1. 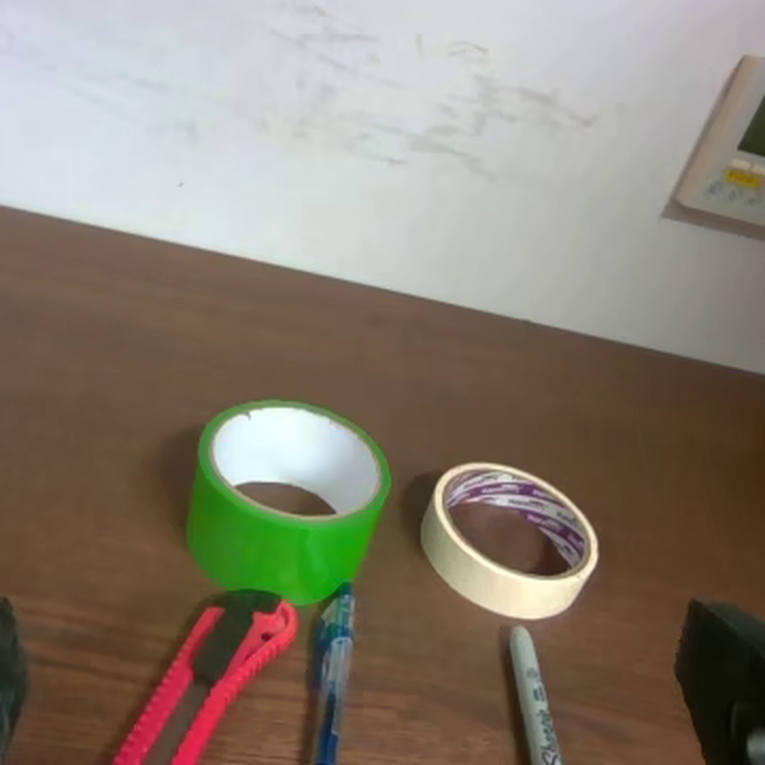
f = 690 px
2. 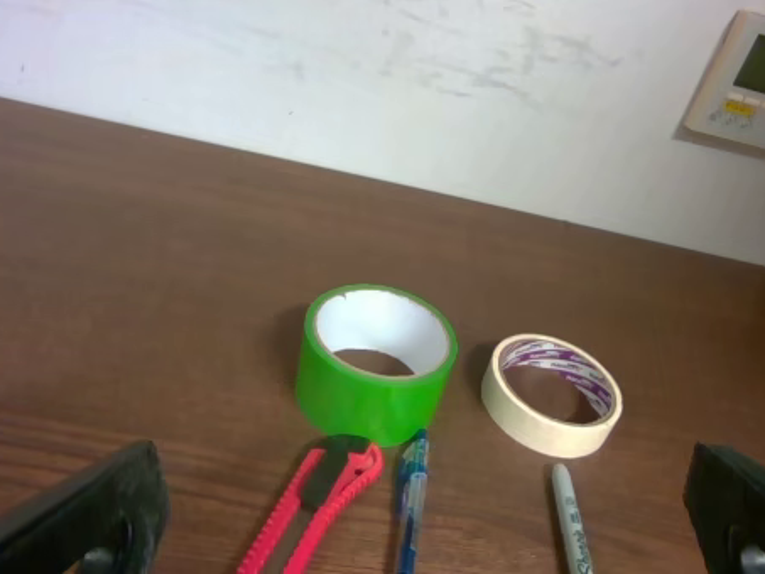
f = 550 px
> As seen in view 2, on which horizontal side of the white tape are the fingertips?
Left.
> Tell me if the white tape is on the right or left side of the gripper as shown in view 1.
Right.
